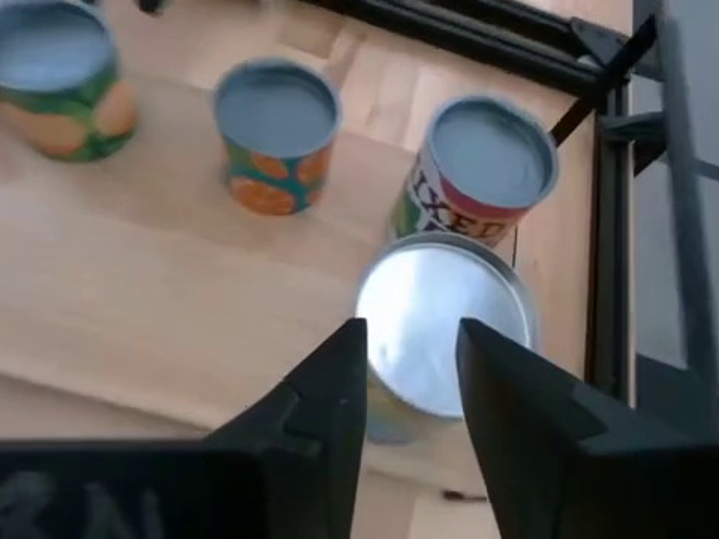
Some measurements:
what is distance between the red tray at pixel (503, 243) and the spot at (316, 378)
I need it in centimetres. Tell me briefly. This photo doesn't show any red tray.
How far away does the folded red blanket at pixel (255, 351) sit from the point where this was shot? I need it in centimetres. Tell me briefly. There isn't a folded red blanket in this view.
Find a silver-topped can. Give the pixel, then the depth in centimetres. (445, 328), 16.4 centimetres
